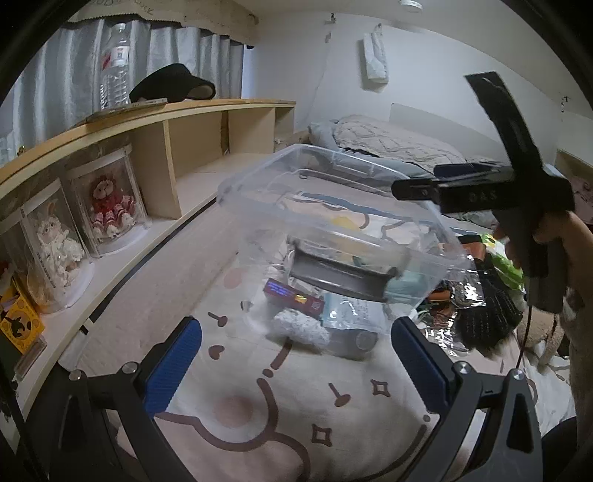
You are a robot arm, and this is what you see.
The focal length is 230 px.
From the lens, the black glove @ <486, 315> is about two hundred ninety-four millimetres away.
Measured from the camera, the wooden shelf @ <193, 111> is four hundred thirty-two millimetres away.
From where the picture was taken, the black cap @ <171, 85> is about three hundred seventy-two millimetres away.
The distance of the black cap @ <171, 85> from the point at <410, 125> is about one thousand two hundred ten millimetres.
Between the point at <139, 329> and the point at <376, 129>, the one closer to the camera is the point at <139, 329>.
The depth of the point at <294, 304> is three hundred nine millimetres.
